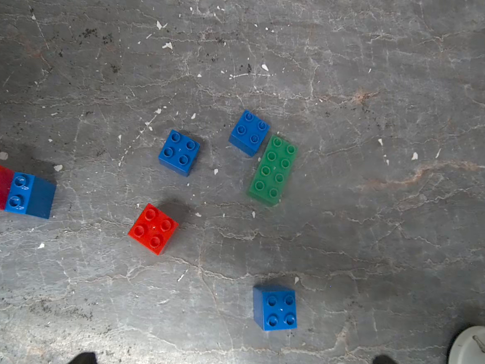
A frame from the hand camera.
Query: Suppose the red brick seen at (154, 229) is moved to where the green long brick seen at (272, 170) now sits. Which way does it go in the image, right or left?
Result: right
Query: Is the pixel column number of the red brick seen at (154, 229) higher than that of the image's centre column?
Result: no
